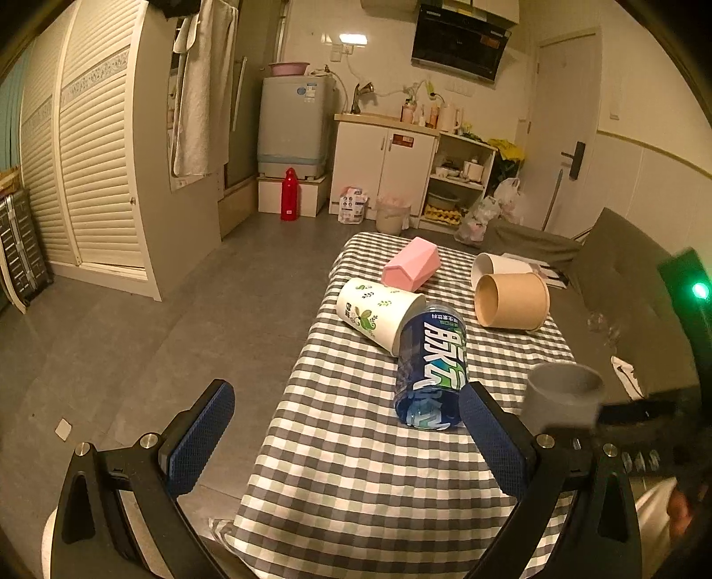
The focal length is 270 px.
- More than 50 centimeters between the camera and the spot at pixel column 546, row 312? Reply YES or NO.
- NO.
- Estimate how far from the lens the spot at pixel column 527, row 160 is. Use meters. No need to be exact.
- Around 1.64 meters.
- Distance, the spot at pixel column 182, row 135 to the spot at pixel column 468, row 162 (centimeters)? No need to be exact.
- Around 197 centimeters.
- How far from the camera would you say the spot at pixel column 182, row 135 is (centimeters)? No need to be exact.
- Around 86 centimeters.
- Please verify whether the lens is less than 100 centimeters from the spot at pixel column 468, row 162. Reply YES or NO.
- NO.
